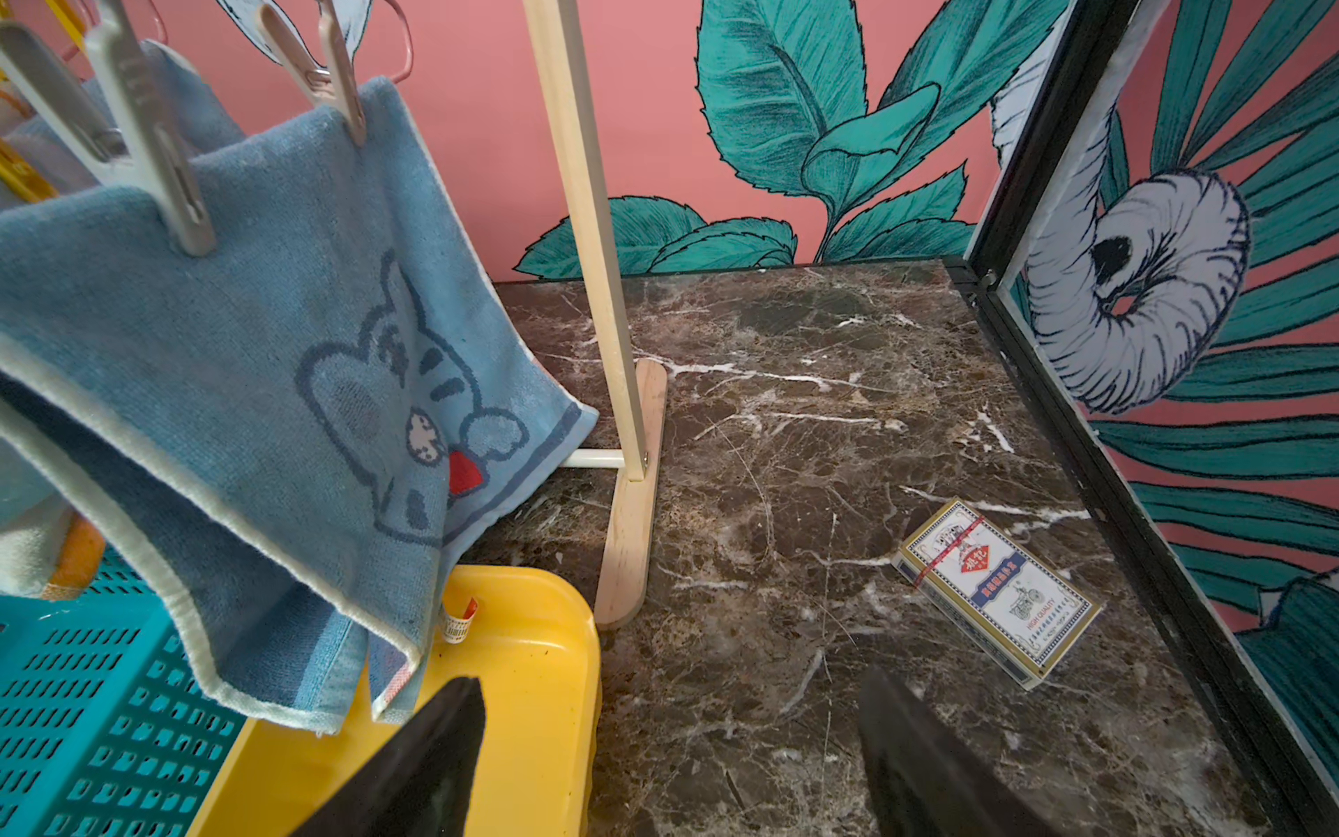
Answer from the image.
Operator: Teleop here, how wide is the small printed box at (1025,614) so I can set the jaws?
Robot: Probably around 61 millimeters.
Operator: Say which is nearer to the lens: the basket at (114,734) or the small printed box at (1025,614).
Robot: That's the basket.
